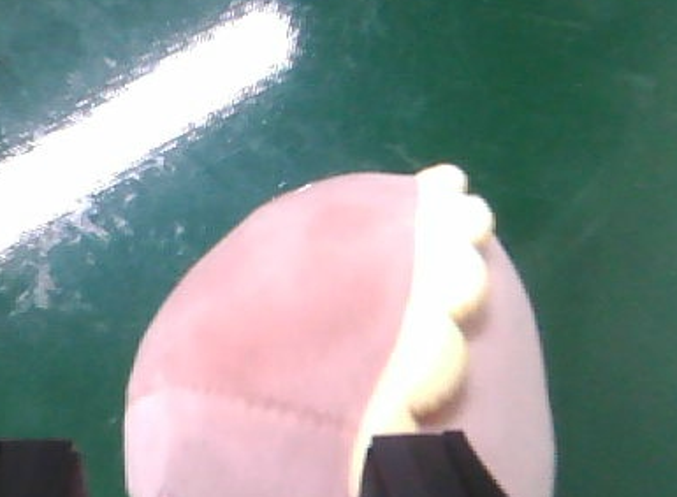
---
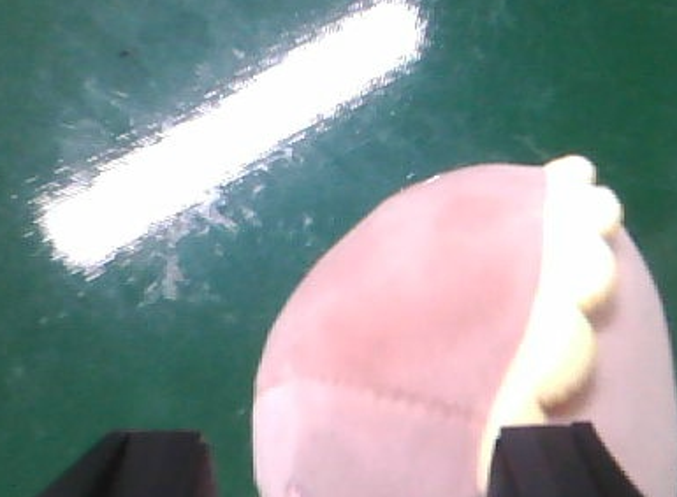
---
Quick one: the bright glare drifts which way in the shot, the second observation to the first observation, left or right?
left
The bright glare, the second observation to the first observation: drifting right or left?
left
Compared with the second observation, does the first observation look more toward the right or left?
right
